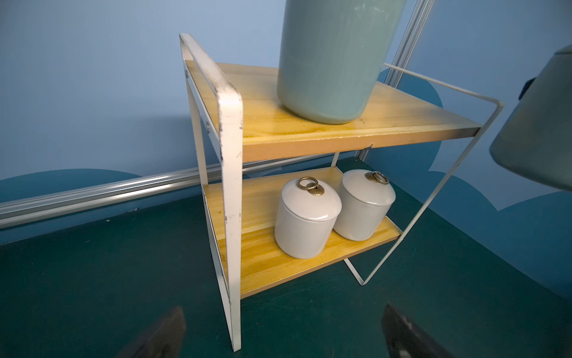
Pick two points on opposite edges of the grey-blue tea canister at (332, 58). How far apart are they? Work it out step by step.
Physical span ≈ 6.7 cm
Edge pixels: (280, 53), (382, 63)
Span in pixels = √((382 − 280)² + (63 − 53)²) = 102 px
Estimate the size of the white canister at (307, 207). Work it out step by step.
Physical span ≈ 9.6 cm
Edge pixels: (288, 254), (319, 180)
Span in pixels = √((319 − 288)² + (254 − 180)²) = 80 px
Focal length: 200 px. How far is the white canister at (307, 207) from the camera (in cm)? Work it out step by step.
Distance from the camera = focal length × physical span / span in pixels = 200 × 9.6 / 80 = 24.0 cm
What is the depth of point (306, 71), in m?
0.126
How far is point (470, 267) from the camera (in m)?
0.495
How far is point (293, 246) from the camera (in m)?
0.247
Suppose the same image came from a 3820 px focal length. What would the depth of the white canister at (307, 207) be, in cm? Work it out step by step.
Distance from the camera = focal length × physical span / span in pixels = 3820 × 9.6 / 80 = 458.4 cm
